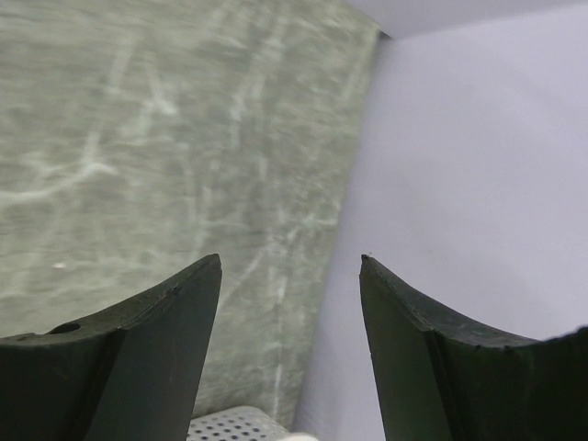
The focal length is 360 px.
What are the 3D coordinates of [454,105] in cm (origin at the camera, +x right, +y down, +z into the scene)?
(14.9, -11.1, 35.0)

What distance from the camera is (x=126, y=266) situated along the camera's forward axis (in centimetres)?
28.9

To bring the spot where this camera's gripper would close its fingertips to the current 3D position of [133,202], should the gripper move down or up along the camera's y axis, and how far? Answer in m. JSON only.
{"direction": "up", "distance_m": 0.031}

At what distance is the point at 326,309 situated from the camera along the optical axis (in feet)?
1.47

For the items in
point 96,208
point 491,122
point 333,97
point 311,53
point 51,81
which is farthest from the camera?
point 333,97

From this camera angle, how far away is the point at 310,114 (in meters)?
0.36

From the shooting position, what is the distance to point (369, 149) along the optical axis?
1.370 ft

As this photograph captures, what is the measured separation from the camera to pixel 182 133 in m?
0.29

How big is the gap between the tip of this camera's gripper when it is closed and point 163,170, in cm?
18.4

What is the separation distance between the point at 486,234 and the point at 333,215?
0.16 meters

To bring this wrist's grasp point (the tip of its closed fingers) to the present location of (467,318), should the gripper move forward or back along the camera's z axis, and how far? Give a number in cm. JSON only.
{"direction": "back", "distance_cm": 6.5}

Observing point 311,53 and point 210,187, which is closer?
point 210,187

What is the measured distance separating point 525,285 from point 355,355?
20.8cm

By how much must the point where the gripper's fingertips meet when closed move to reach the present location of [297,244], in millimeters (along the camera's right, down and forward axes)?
(1, 10, 242)

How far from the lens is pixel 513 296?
298mm

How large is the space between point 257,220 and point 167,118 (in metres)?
0.12

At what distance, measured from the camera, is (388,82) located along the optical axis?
40.9 centimetres

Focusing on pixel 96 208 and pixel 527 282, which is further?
pixel 527 282

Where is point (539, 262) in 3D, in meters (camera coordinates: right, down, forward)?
(0.190, 0.035, 0.285)

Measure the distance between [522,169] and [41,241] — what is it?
37.4 cm

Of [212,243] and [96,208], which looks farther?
[212,243]

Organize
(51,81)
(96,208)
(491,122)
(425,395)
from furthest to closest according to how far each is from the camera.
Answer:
(491,122), (96,208), (51,81), (425,395)

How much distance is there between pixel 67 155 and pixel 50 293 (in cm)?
10.1

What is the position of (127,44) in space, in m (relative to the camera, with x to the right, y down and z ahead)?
(-0.123, -0.123, 0.254)

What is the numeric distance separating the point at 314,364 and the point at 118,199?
0.31m

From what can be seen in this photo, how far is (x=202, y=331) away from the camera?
12.2 cm

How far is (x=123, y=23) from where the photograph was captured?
249mm
